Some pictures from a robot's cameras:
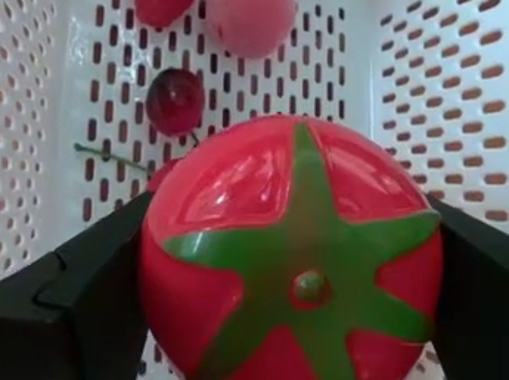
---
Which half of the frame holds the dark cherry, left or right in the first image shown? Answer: left
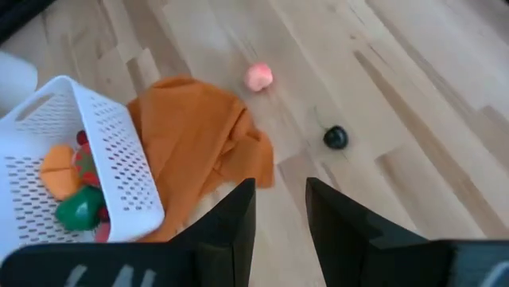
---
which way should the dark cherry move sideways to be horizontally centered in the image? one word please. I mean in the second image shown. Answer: left
